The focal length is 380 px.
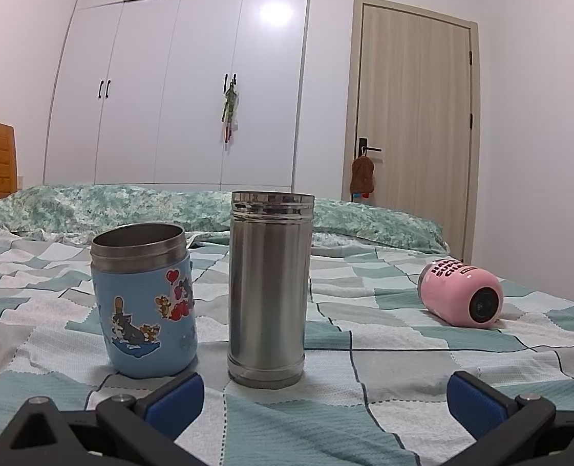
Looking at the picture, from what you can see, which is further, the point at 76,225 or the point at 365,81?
the point at 365,81

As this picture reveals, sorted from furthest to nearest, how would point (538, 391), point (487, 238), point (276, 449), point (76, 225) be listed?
point (487, 238)
point (76, 225)
point (538, 391)
point (276, 449)

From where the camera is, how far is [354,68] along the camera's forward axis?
7.537 feet

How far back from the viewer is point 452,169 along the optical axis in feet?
7.735

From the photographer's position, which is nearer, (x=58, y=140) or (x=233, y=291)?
(x=233, y=291)

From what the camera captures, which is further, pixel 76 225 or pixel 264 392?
pixel 76 225

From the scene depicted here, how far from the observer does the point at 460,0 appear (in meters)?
2.270

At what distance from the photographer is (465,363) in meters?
0.310

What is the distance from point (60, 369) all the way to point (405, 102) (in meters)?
2.465

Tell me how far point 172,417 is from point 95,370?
0.205 metres

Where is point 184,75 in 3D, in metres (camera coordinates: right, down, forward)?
(-0.673, -1.024, 2.272)

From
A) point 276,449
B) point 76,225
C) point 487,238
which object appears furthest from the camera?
point 487,238

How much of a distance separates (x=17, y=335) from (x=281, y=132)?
2156 millimetres

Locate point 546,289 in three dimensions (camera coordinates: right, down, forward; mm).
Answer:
(1323, 260, 1625)

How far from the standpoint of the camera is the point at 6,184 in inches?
69.00

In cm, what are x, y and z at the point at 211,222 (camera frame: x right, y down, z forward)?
(-22.4, -3.5, 113.0)

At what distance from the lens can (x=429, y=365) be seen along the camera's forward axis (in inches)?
11.92

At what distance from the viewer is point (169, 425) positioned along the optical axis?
4.37 inches

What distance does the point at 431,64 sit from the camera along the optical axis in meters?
2.304

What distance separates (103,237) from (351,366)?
0.786ft

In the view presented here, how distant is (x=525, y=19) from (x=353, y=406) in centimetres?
252.0

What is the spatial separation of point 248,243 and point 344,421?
139 mm

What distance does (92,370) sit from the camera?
0.885 ft
